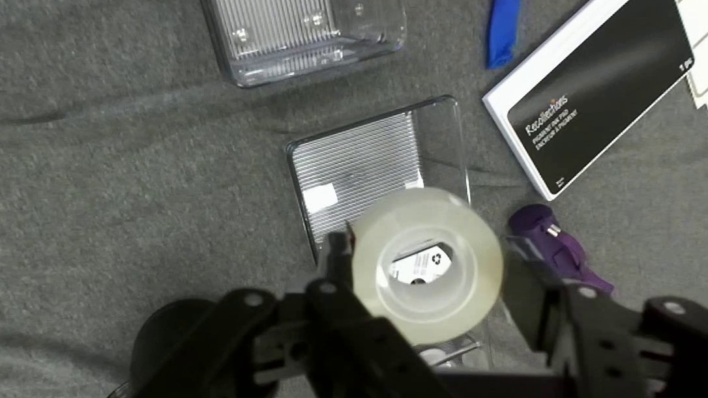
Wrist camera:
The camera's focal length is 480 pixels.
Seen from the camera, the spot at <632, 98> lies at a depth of 18.2 inches.
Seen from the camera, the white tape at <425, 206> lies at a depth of 6.5 inches.
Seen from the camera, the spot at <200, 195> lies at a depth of 13.9 inches.
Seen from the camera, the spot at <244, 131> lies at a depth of 13.8 inches.
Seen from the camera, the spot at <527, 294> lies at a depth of 5.9 inches.
